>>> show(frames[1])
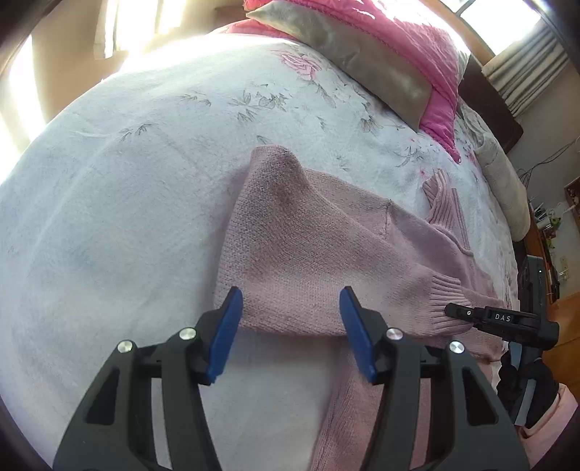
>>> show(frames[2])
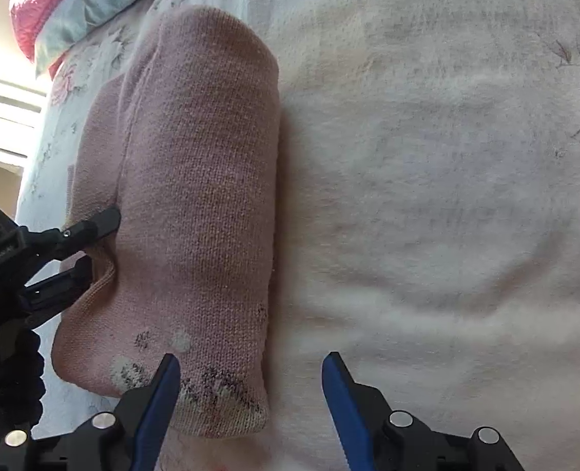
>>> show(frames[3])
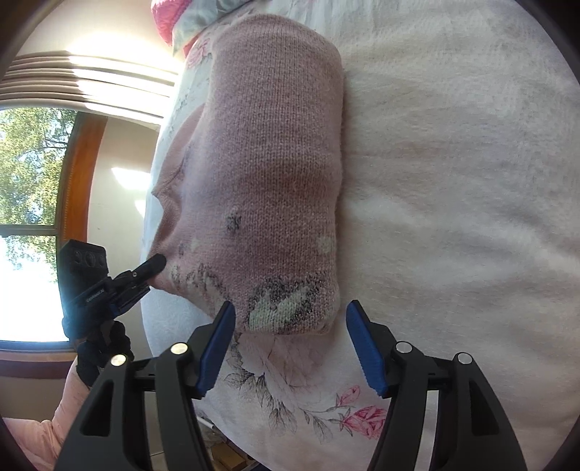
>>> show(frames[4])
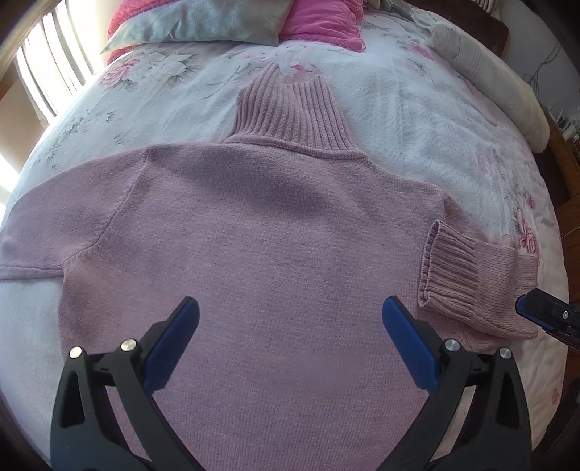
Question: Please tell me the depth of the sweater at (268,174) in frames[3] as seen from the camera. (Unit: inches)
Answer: About 5.2 inches from the camera.

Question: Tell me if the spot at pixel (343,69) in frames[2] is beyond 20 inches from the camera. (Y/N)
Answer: N

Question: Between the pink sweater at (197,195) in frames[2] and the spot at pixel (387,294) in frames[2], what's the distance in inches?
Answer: Roughly 4.5 inches.

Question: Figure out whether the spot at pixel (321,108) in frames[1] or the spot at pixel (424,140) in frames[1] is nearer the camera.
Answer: Should be the spot at pixel (321,108) in frames[1].

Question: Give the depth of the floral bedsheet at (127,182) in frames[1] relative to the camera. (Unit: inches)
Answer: 5.1 inches from the camera.

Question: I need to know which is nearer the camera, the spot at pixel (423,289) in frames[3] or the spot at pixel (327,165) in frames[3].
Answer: That would be the spot at pixel (423,289) in frames[3].

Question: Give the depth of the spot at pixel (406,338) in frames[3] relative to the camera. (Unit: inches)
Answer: The spot at pixel (406,338) in frames[3] sits about 4.8 inches away.

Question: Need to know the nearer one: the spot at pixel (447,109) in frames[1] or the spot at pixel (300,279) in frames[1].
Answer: The spot at pixel (300,279) in frames[1], I think.

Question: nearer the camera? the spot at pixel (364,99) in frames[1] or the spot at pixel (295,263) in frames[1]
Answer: I'd say the spot at pixel (295,263) in frames[1].

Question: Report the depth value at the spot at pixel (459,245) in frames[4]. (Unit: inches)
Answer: Maybe 7.2 inches.

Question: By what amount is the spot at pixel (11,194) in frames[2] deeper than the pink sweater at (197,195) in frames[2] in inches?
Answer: The gap is 27.4 inches.

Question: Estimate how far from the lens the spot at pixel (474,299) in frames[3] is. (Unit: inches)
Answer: Roughly 3.7 inches from the viewpoint.

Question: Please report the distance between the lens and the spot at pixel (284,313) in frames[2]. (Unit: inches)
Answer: It's roughly 7.3 inches from the lens.

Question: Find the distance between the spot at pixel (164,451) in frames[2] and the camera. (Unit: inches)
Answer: Roughly 8.2 inches.

